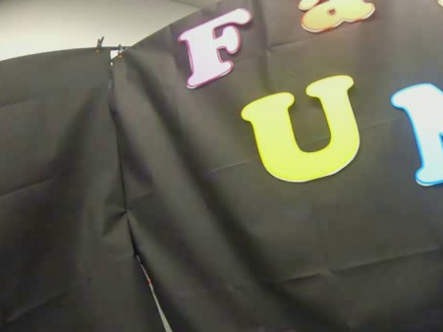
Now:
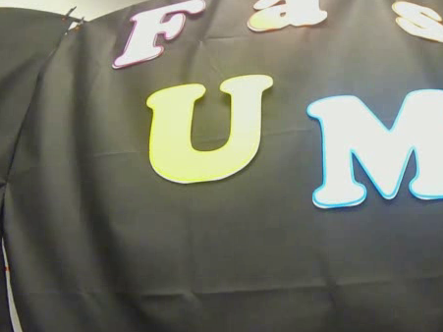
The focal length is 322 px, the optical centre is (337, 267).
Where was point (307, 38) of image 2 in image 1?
[366, 33]
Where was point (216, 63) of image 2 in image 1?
[291, 69]
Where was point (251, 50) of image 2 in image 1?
[319, 52]
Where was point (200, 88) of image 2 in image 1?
[288, 96]
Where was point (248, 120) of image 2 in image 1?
[342, 118]
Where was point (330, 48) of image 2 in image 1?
[391, 39]
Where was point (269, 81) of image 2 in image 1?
[349, 80]
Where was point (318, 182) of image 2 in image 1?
[418, 164]
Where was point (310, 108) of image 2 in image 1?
[394, 100]
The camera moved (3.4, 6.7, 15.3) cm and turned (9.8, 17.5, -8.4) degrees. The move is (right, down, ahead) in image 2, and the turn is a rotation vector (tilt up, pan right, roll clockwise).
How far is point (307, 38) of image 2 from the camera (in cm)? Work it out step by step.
In image 1: (366, 33)
Lens distortion: too large to triangulate
Depth by eye ≈ 65.5 cm
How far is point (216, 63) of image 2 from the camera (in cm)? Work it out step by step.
In image 1: (291, 69)
Lens distortion: too large to triangulate
Depth by eye ≈ 65.1 cm
